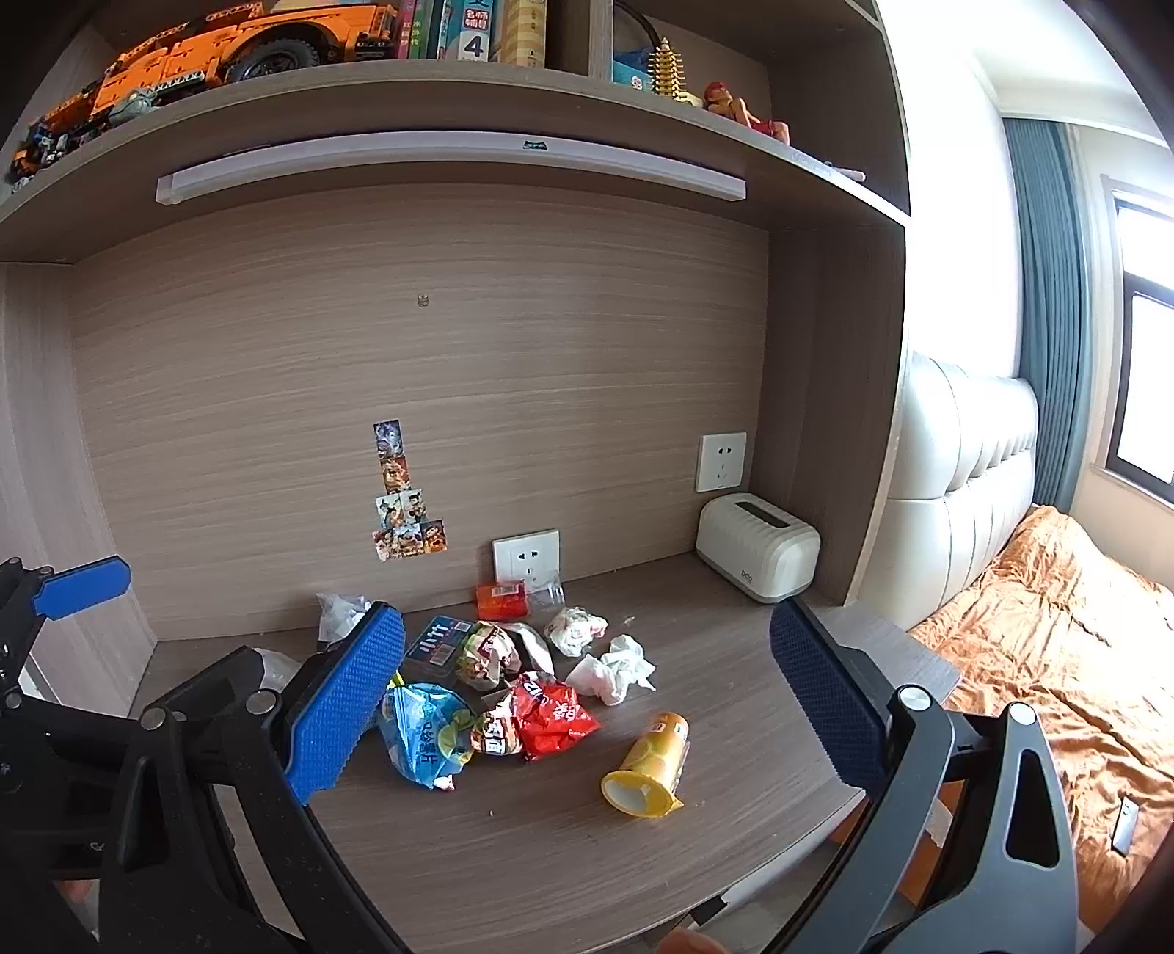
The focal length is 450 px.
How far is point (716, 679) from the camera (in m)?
0.434
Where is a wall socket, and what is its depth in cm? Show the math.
Pixel: (721, 461)
Endpoints: (717, 490), (723, 433)
Size in the image = sqrt((723 - 717)^2 + (490 - 433)^2) = 57 px
True size: about 8.6 cm
Distance = focal length * true size / size in the image = 450 * 8.6 / 57 = 67.9 cm
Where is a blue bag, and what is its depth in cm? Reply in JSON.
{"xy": [426, 738], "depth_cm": 29.7}
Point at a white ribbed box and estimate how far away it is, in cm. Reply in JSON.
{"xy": [756, 558], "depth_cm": 54.6}
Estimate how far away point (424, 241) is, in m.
0.390
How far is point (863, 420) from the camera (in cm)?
48.0
